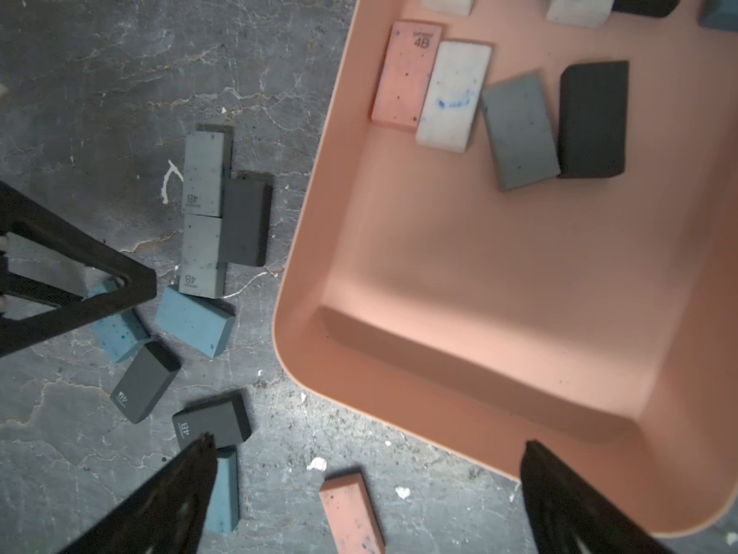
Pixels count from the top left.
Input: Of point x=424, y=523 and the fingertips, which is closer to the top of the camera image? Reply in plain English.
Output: The fingertips are closer to the top edge than point x=424, y=523.
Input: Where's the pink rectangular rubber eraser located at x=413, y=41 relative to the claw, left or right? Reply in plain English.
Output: I'm going with right.
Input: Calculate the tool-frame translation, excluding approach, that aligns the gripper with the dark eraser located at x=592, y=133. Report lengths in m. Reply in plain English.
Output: Go 0.097 m right and 0.080 m up.
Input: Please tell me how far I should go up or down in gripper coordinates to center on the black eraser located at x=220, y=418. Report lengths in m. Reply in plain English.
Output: Move 0.066 m down.
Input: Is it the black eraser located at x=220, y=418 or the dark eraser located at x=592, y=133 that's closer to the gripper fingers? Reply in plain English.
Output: Looks like the black eraser.
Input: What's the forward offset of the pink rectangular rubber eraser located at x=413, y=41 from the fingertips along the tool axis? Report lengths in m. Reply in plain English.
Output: Around 0.122 m forward.
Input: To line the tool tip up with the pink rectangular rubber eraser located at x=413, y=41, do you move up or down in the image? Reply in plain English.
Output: Go up.
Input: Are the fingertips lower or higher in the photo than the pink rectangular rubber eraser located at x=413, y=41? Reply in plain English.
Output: In the photo, the fingertips appear lower than the pink rectangular rubber eraser located at x=413, y=41.
